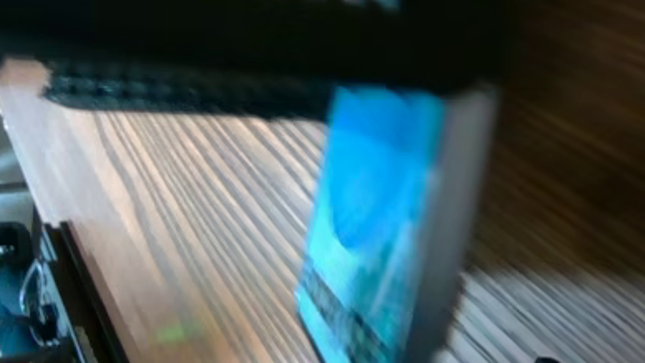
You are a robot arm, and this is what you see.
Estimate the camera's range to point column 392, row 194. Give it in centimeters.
Approximately 9.6 centimeters.
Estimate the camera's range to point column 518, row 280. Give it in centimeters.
Approximately 13.0 centimeters.
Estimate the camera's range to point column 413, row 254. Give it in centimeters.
Approximately 9.0 centimeters.
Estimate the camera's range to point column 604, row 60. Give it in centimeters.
Approximately 11.2 centimeters.
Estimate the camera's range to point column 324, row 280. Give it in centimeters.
Approximately 11.6 centimeters.
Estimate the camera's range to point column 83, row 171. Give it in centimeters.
Approximately 40.1 centimeters.
